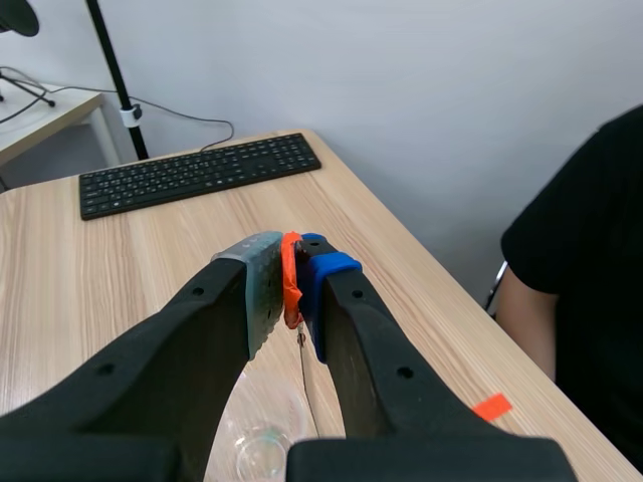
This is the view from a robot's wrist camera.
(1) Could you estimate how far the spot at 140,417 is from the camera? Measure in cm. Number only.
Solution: 6.3
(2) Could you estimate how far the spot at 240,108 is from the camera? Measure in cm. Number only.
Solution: 87.6
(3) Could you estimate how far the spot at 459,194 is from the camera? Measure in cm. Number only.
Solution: 88.2
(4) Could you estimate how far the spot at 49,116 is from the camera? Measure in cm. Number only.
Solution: 86.9
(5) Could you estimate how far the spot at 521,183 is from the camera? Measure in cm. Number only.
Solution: 82.9
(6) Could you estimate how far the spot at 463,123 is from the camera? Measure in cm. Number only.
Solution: 76.9
